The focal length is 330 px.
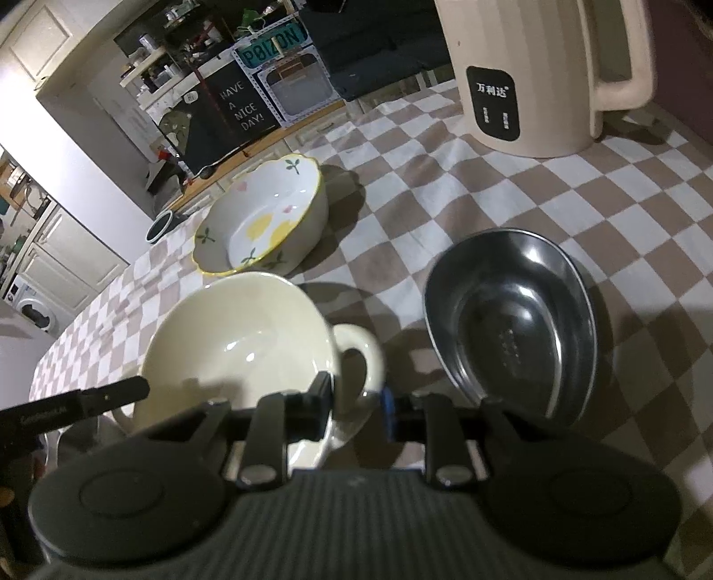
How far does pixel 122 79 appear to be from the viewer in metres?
1.163

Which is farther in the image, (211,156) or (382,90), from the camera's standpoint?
(211,156)

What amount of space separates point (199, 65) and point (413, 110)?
1662mm

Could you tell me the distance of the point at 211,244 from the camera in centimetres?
31.3

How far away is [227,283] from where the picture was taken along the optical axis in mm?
207

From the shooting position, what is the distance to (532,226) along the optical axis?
0.208 meters

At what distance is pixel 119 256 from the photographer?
75.17 inches

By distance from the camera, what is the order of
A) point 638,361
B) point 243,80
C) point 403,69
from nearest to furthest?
point 638,361
point 403,69
point 243,80

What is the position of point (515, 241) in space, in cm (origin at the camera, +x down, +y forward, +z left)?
(-3.4, 16.7, -8.8)

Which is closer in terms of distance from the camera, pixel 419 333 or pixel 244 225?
pixel 419 333

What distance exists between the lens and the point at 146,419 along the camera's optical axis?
0.190m

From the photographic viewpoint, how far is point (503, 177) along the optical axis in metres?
0.241

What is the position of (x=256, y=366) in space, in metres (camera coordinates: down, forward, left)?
(0.042, 0.212, 0.067)

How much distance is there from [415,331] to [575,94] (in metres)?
0.228

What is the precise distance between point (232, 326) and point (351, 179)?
187 mm

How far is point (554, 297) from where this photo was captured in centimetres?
16.2

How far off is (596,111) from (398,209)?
202mm

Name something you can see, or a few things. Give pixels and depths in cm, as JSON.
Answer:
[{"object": "steel bowl", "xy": [512, 325], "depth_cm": 18.0}]
